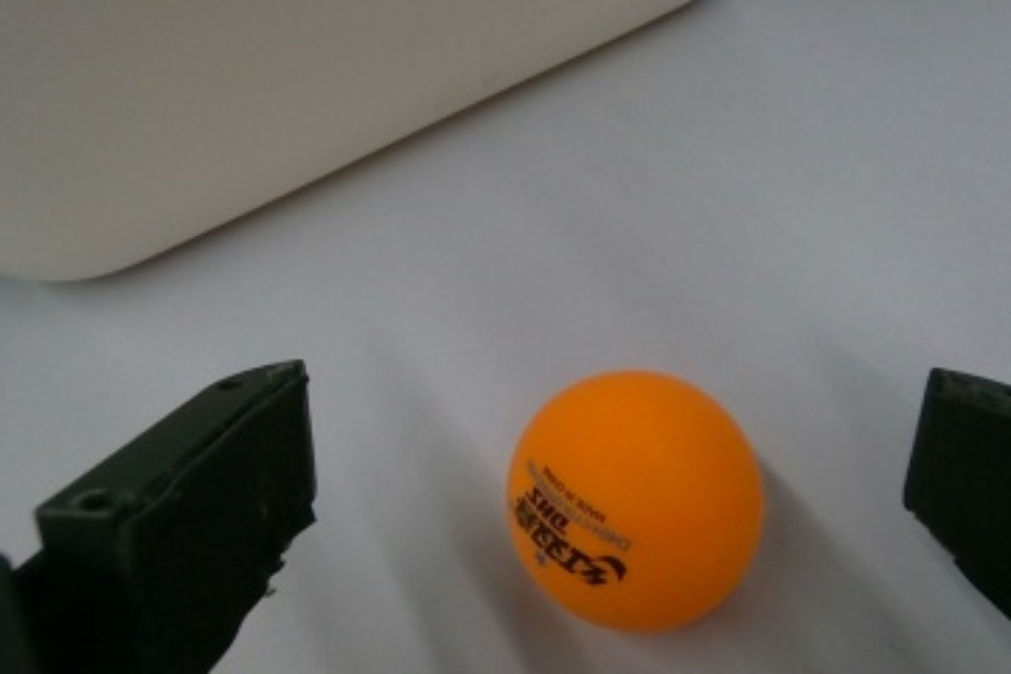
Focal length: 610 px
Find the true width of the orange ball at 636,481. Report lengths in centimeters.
3.7 centimeters, roughly.

